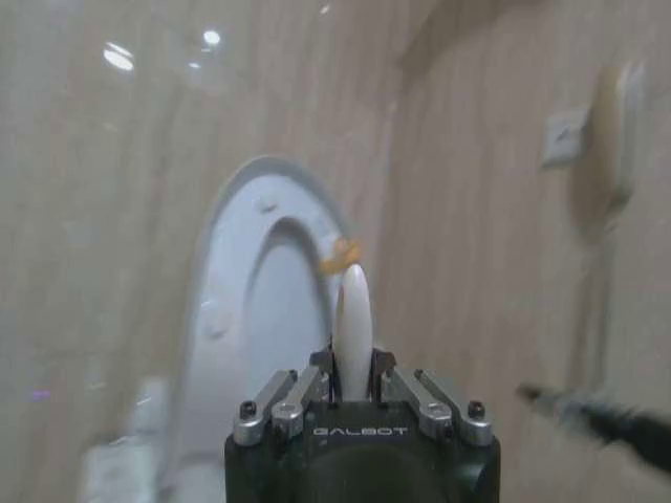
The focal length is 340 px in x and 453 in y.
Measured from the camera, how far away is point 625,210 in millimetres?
662

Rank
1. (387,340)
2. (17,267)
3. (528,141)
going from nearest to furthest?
(17,267), (528,141), (387,340)

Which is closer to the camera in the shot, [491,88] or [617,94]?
[617,94]

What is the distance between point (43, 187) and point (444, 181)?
96.1 centimetres

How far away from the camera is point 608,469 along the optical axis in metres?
0.607

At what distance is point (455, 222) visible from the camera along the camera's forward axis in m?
0.967

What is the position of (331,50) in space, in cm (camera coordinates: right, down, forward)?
(-2.2, -51.9, 111.3)

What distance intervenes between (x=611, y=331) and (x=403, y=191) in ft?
2.177

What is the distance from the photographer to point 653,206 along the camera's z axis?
2.063 feet

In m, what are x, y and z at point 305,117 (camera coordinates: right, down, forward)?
(-0.102, -0.332, 1.052)

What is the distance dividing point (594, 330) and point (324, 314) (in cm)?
53.6

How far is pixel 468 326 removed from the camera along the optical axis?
2.869ft

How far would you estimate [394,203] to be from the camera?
118.1cm

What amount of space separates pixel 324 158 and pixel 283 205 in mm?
426

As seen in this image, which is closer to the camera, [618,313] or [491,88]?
[618,313]

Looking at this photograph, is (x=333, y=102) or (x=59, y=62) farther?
(x=333, y=102)

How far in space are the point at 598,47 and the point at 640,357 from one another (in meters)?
0.509

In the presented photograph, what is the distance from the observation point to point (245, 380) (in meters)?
0.559

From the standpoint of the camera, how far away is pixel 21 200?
0.620 m

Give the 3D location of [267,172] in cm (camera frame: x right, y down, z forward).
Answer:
(-14.9, -14.0, 71.8)

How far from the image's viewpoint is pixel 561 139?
77.2cm

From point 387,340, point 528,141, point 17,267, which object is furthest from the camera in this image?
point 387,340

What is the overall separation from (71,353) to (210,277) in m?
0.331
